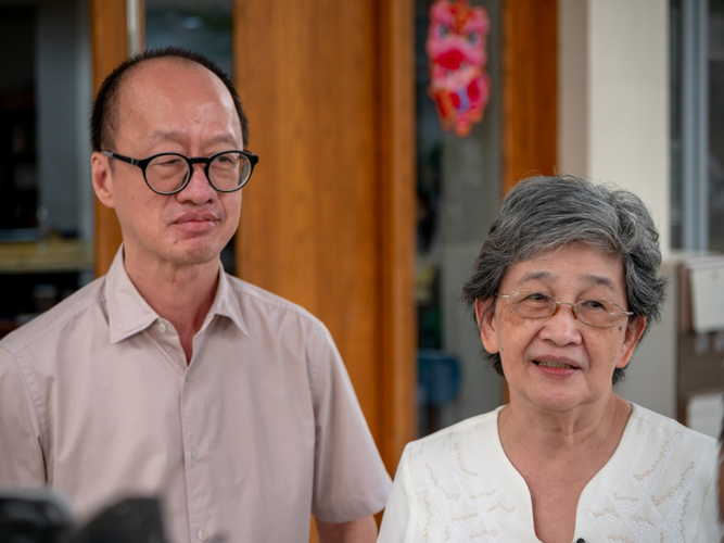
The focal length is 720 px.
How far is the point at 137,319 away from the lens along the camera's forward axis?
4.61 feet

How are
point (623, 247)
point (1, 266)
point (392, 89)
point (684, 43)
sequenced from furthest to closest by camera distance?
point (684, 43), point (392, 89), point (1, 266), point (623, 247)

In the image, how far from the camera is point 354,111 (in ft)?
9.00

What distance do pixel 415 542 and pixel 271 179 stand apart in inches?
62.3

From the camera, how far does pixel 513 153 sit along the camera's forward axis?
3078 millimetres

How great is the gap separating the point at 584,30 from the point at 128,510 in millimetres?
2875

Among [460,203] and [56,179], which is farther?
[460,203]

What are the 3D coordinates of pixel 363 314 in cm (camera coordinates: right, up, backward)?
(0, -17, -282)

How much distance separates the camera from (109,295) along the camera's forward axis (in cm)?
145

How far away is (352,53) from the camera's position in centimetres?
272

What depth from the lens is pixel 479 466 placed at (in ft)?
4.41

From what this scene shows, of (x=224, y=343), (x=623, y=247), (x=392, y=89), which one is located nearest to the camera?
(x=623, y=247)

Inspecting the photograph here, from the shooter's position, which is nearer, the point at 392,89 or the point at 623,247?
the point at 623,247

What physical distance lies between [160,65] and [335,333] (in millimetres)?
1519

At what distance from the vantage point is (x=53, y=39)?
221cm

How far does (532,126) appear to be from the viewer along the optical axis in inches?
122

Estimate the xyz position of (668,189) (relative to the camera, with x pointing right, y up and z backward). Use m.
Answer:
(1.32, 0.35, -3.13)

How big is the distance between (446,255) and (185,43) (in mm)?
1291

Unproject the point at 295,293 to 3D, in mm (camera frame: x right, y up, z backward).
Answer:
(-244, -82, -2668)

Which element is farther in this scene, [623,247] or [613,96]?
[613,96]

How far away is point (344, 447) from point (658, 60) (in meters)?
2.29

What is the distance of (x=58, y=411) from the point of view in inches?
52.3

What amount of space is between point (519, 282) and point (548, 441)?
29 centimetres
